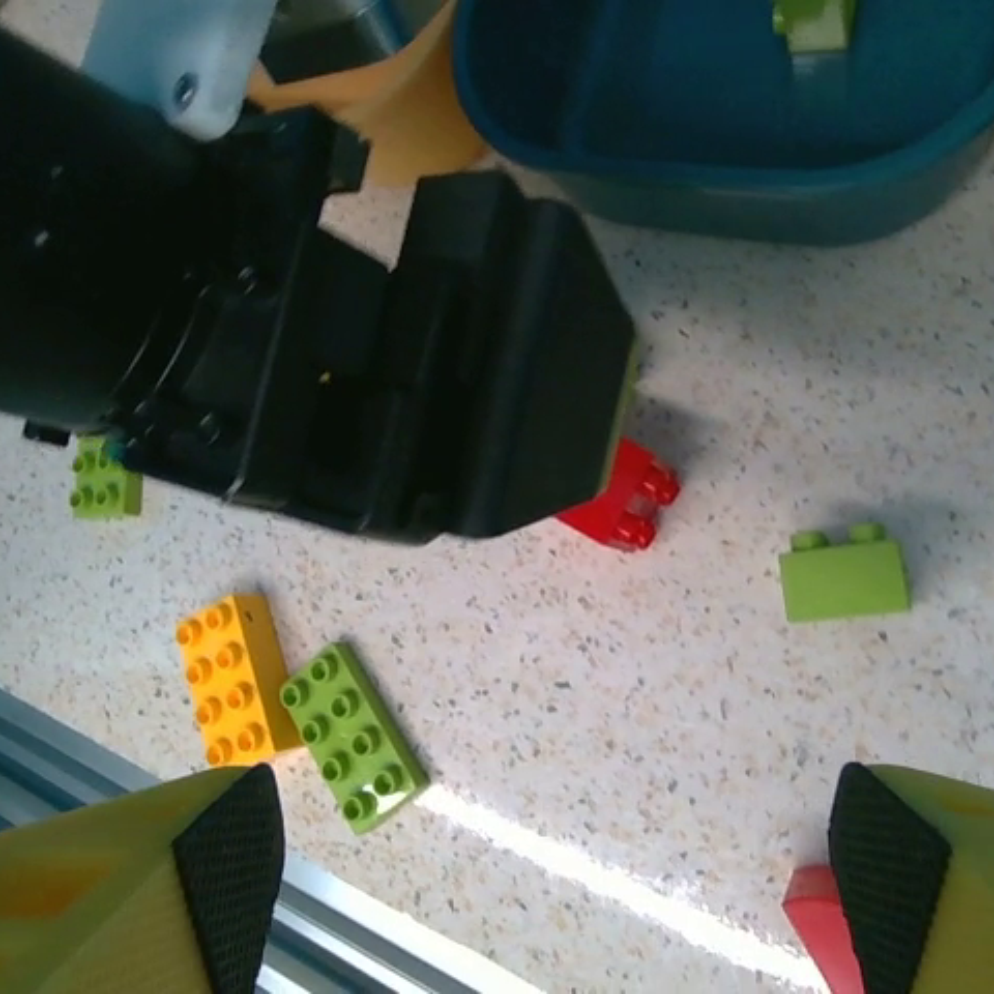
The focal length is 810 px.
Q1. Hit the orange brick located at x=235, y=671 from its right side, as seen in the image: would it move toward the picture's middle? Answer in JSON.
A1. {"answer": "no"}

Q2. Should someone who says the lime green brick located at x=106, y=491 appears right of the gripper in the wrist camera view be corrected? Answer in JSON.
A2. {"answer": "yes"}

Q3. If this photo were turned upside down, which would then appear higher in it: the lime green brick located at x=106, y=491 or the orange brick located at x=235, y=671? Answer in JSON.
A3. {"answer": "the orange brick"}

Q4. If you push the orange brick located at x=235, y=671 sideways from its left side, as seen from the camera, does it move toward the gripper or away from the gripper? Answer in JSON.
A4. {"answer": "toward the gripper"}

